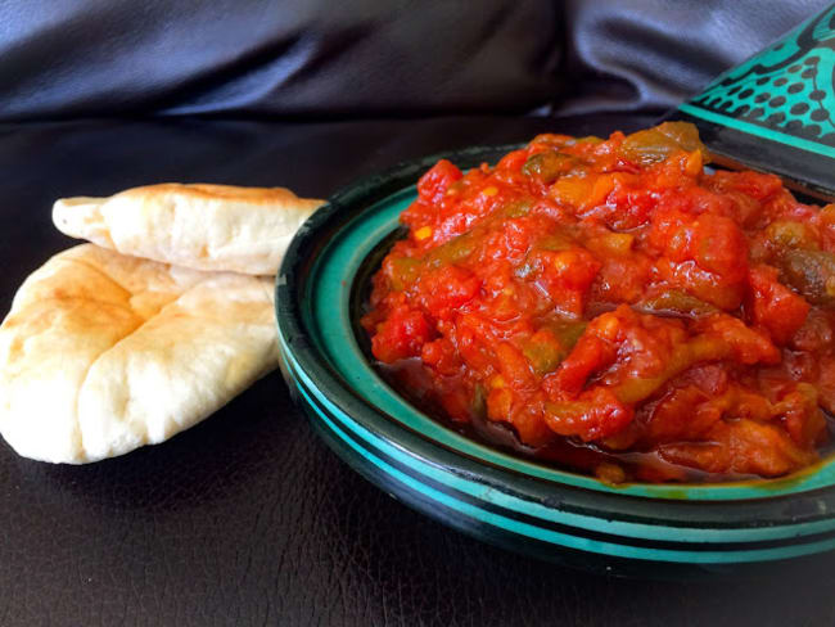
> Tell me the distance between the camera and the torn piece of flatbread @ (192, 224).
54.0 centimeters
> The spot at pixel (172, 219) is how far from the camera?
53.9 centimeters
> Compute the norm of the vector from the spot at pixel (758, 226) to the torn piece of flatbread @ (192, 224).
25.4 centimeters
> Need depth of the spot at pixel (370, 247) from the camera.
53.9 centimeters
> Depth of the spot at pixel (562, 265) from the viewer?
44.4 centimeters
